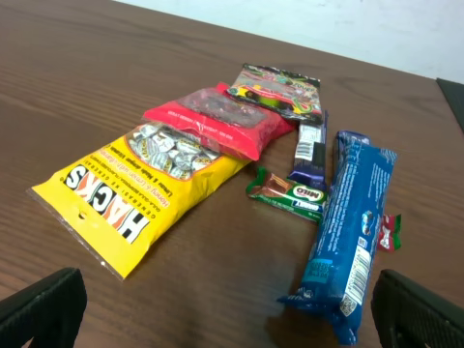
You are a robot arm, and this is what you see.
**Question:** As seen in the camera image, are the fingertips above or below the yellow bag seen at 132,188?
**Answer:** The fingertips appear below the yellow bag seen at 132,188 in the camera image.

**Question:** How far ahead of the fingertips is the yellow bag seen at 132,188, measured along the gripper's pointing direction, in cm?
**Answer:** 14.9 centimeters more.

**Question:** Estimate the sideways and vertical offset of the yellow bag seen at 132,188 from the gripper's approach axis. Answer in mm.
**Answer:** To center the yellow bag seen at 132,188 on the tool axis, the gripper moves 75 millimeters to the left and 49 millimeters down.

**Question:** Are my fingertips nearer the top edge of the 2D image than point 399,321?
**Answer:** Yes.

